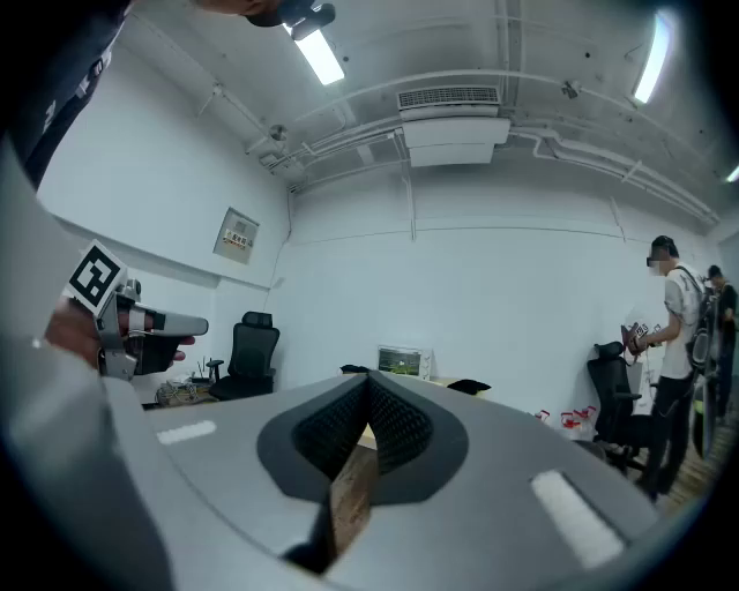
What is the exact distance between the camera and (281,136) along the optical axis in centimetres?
129.4

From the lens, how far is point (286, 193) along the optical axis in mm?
2241

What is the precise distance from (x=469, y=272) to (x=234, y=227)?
248.8 cm

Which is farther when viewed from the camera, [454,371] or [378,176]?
[378,176]

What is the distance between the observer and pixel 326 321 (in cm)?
182.6

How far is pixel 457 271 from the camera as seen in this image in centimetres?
146.7

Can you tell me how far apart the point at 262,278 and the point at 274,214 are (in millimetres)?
897

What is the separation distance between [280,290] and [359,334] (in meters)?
1.28

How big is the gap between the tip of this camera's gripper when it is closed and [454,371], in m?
1.53

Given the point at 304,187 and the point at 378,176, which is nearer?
the point at 378,176

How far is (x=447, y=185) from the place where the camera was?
1.67 metres

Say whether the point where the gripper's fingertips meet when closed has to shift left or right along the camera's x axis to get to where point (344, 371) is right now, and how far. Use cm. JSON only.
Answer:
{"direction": "left", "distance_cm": 15.9}

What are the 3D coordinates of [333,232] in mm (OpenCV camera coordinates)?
(-455, -710, 2051)

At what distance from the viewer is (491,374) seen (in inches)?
46.97

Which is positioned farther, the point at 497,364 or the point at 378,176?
the point at 378,176

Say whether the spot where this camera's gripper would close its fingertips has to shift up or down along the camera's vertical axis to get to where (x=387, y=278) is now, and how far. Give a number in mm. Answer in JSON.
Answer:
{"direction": "up", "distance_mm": 170}

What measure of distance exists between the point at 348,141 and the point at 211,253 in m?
1.89

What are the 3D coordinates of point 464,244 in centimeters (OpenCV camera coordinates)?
(88.0, -43.6, 149.1)

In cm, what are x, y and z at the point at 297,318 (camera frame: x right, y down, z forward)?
(-86.9, 32.5, 197.8)

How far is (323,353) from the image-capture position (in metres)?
1.76

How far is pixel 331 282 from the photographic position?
1.90m

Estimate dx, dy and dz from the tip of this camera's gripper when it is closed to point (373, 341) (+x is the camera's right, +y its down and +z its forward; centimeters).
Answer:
(3.6, 42.1, 149.9)

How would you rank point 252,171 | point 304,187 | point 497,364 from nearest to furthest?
point 497,364 → point 252,171 → point 304,187

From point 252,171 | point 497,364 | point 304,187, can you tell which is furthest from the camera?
point 304,187

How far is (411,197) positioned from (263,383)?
240.6cm

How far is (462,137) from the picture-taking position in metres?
1.19

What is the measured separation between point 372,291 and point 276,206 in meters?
1.80
